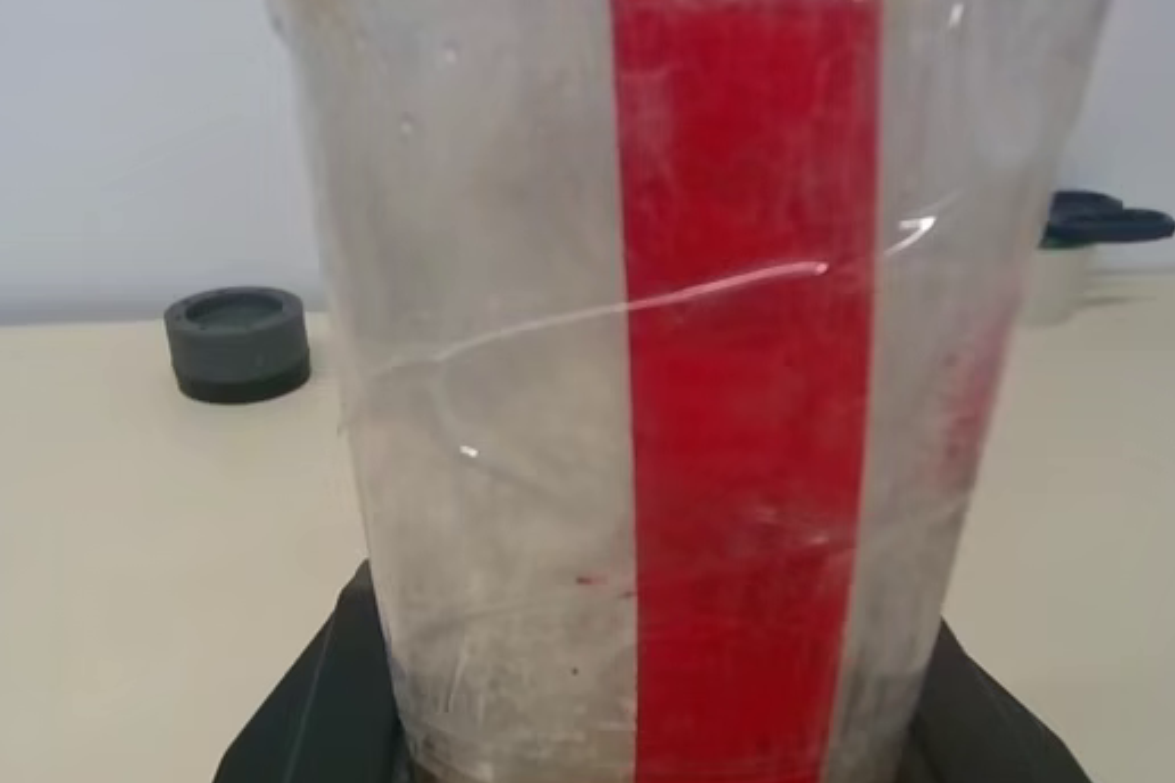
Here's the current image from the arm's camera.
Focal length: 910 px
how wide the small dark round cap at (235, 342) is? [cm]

Around 6.6cm

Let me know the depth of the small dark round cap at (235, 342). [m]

Around 0.426m

